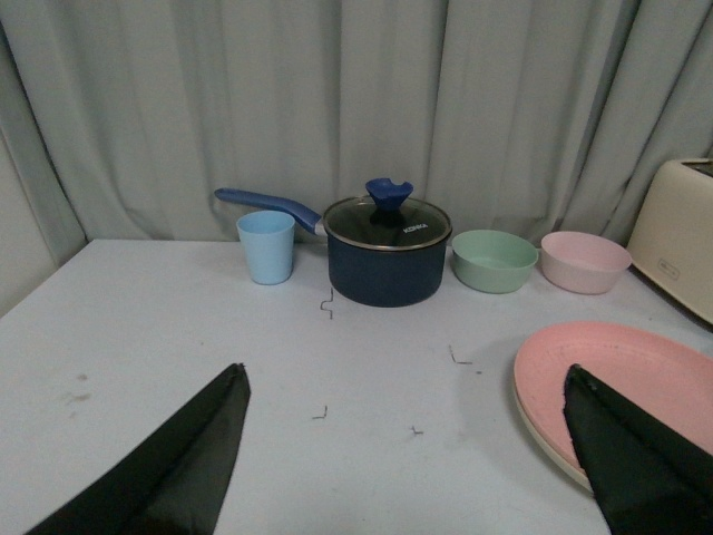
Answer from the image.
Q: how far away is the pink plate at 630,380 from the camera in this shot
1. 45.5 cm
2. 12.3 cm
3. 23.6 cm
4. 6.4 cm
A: 1
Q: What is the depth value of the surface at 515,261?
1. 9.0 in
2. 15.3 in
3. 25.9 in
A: 3
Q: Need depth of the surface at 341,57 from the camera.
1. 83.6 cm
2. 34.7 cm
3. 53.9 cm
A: 3
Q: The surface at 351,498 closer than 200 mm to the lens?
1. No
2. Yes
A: 1
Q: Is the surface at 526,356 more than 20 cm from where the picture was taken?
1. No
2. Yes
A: 2
